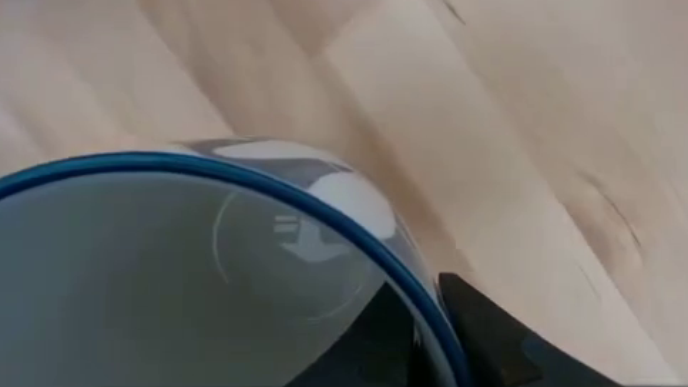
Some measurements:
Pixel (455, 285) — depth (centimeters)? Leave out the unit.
9.8
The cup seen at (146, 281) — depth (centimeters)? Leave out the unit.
12.2
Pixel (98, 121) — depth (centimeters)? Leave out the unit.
22.2
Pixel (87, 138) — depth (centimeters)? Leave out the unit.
22.7
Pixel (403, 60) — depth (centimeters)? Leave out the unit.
16.8
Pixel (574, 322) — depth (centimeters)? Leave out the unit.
17.2
